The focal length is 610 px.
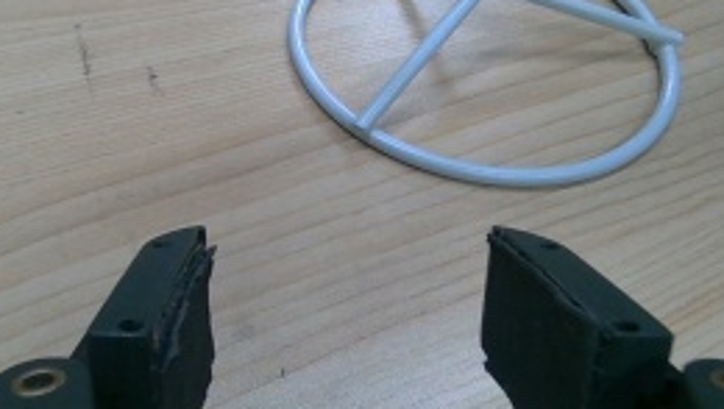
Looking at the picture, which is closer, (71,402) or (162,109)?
(71,402)

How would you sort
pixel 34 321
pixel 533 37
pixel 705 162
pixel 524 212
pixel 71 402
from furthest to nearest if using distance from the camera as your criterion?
pixel 533 37, pixel 705 162, pixel 524 212, pixel 34 321, pixel 71 402

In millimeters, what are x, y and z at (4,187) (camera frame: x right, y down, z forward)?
(-108, -5, 170)

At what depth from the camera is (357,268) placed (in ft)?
0.550

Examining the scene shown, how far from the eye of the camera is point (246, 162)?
0.186 metres

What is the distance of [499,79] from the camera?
0.221 metres

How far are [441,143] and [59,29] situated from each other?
0.145m

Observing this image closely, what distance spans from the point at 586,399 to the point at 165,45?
189 mm

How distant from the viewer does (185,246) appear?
87mm

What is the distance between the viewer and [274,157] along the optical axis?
0.189 metres

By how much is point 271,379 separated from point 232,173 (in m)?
0.067

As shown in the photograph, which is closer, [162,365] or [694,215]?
[162,365]

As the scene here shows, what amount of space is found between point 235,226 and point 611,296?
114 mm

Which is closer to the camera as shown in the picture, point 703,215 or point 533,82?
point 703,215

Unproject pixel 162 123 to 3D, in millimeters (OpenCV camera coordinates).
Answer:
(-65, -26, 192)

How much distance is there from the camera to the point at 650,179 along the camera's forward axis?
199 millimetres

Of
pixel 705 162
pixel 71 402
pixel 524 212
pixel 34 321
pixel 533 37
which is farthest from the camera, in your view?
pixel 533 37

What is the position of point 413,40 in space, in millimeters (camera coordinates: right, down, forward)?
(18, -60, 229)

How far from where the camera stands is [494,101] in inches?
8.40

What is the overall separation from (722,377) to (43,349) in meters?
0.141

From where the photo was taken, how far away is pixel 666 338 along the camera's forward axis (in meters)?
0.072

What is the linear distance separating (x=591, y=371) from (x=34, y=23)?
0.735 ft

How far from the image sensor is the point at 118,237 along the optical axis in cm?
16.4
